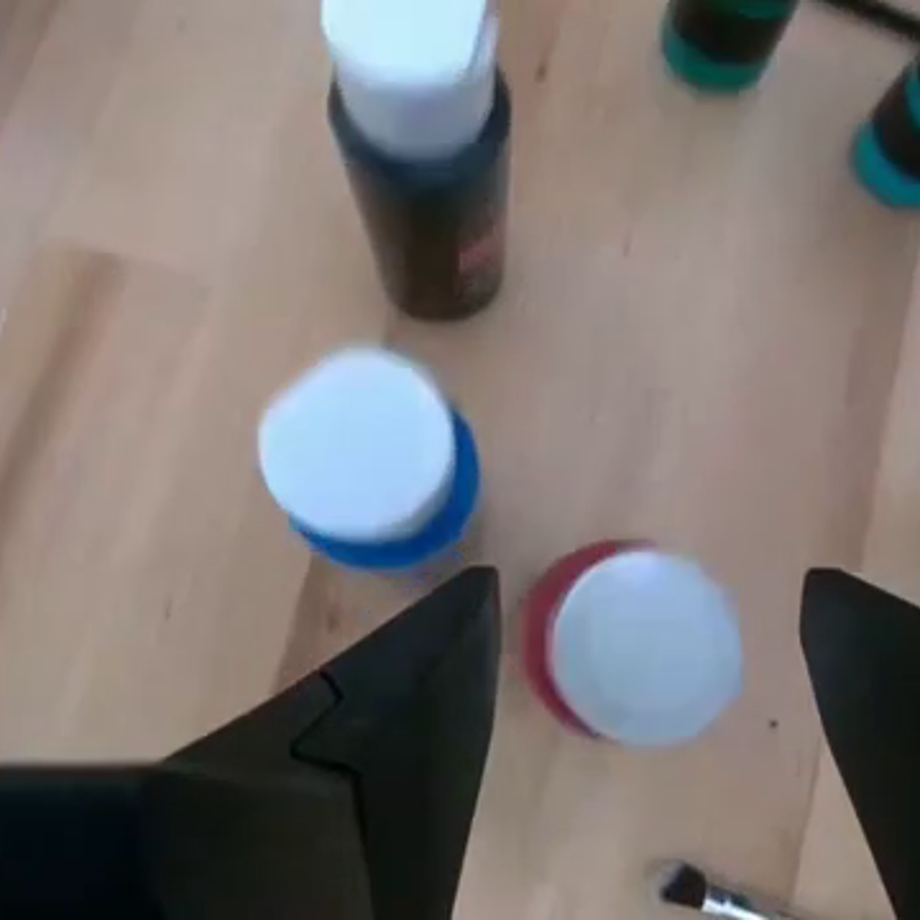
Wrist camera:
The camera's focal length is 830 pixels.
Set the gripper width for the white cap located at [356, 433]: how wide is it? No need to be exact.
1 inch
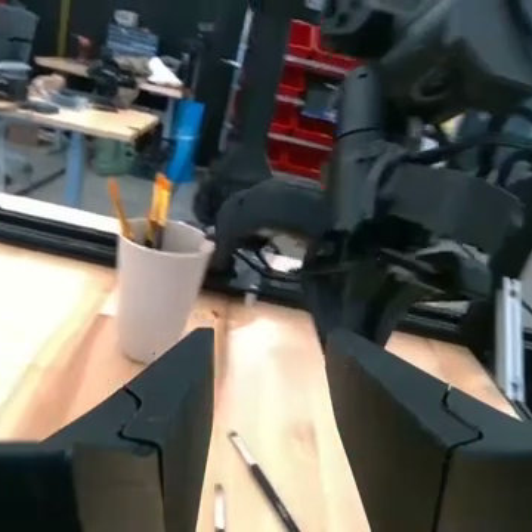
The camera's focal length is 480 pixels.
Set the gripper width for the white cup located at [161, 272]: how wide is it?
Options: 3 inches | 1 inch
3 inches
